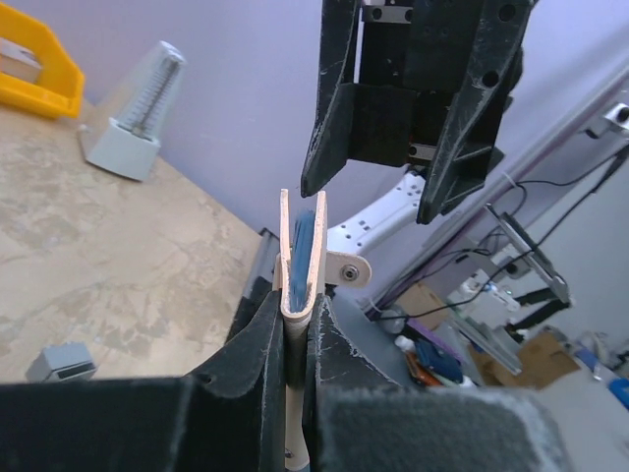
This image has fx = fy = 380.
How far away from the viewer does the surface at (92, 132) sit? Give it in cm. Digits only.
56.7

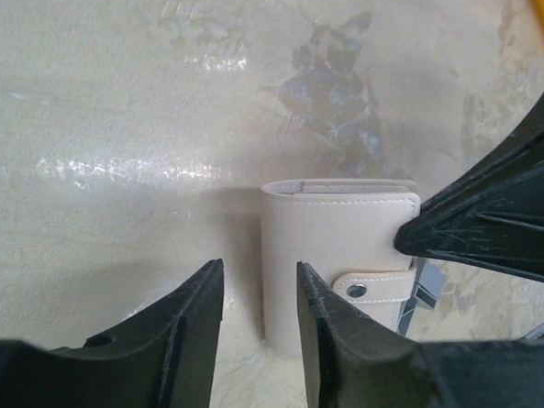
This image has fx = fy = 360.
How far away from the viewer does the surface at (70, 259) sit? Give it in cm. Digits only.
15.9

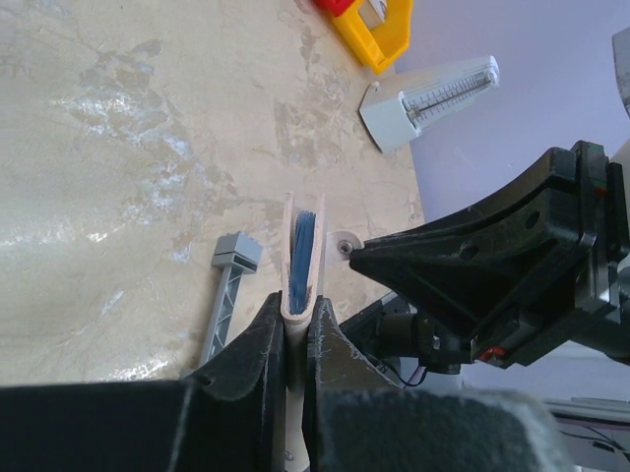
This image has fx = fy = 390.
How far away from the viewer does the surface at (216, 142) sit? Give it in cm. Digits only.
38.7

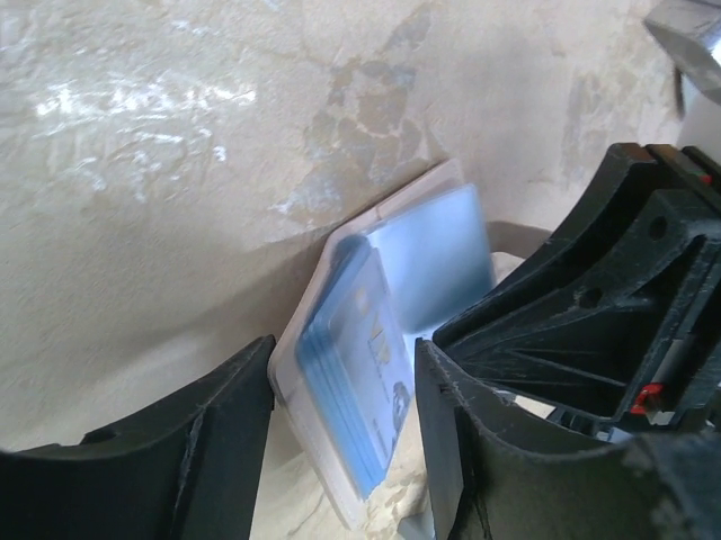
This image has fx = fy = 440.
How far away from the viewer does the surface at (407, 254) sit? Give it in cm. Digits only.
21.9

